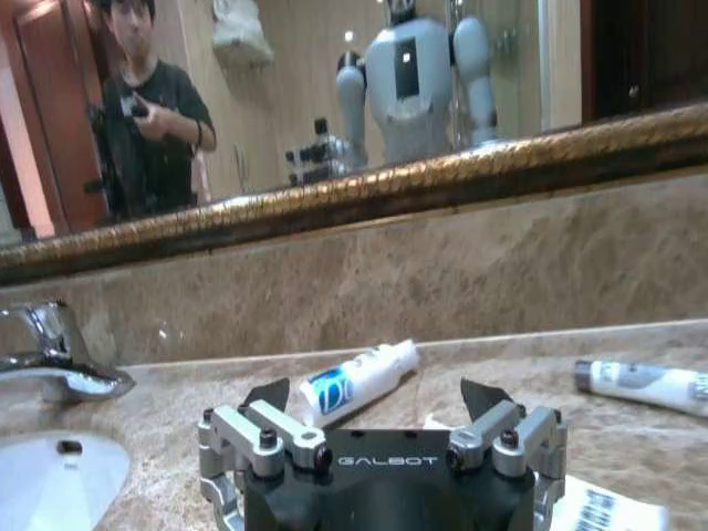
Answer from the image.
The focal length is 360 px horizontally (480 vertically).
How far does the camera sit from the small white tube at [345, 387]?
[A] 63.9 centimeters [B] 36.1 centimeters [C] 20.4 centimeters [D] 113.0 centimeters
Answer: B
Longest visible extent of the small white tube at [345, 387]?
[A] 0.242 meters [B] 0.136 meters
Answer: B
